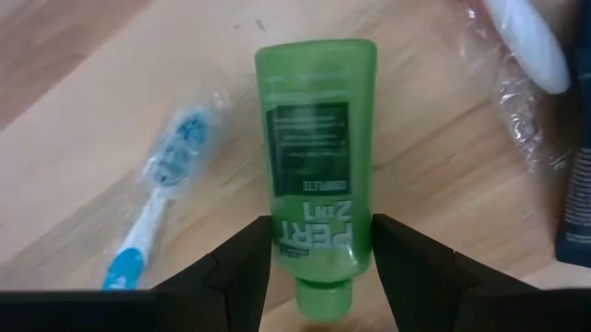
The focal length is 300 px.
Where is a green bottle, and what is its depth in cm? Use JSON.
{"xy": [314, 120], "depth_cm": 8.4}
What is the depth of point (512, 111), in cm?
11.3
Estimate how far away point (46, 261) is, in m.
0.138
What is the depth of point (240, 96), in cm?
11.4
